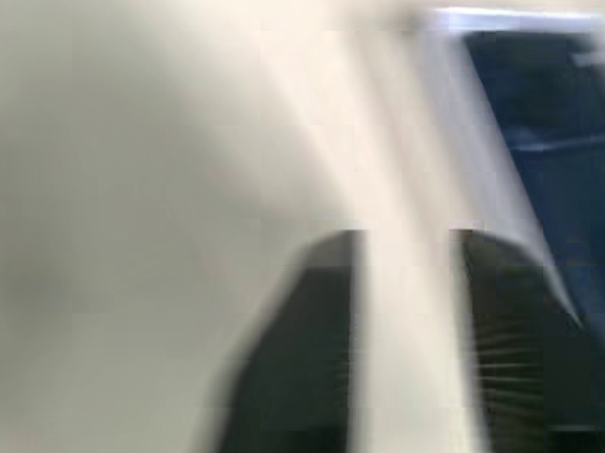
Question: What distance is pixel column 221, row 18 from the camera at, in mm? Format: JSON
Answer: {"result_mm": 148}

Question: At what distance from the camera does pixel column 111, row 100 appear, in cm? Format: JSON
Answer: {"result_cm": 12.9}

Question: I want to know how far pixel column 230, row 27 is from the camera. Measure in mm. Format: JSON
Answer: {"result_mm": 149}

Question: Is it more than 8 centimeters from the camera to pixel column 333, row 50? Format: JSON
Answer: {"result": true}

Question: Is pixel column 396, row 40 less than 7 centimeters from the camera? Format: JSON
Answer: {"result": false}

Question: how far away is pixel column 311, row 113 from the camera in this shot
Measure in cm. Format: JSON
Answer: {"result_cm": 15.3}

